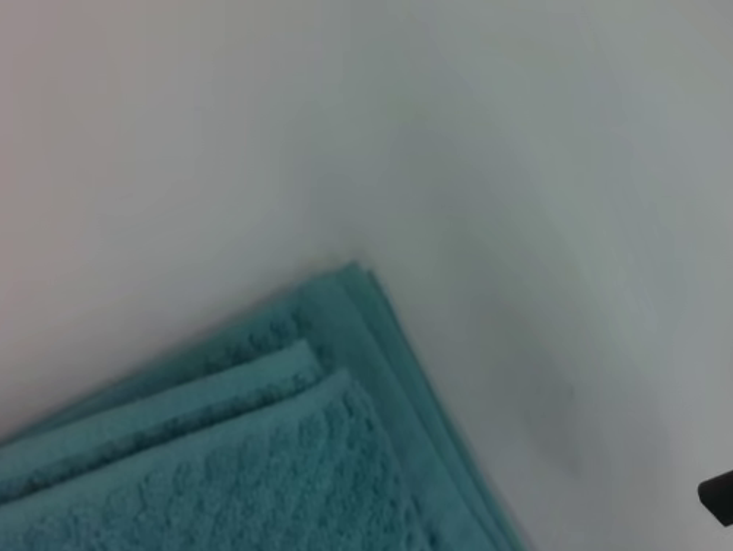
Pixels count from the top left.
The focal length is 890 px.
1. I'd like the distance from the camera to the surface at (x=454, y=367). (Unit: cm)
Approx. 25.5 cm.
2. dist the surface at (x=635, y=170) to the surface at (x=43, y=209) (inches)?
Approx. 7.1 in.
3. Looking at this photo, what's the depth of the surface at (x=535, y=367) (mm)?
Approx. 264 mm.
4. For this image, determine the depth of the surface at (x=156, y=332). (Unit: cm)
Approx. 22.7 cm.
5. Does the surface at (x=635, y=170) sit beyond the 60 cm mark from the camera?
No.
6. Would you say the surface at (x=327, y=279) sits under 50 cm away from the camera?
Yes.
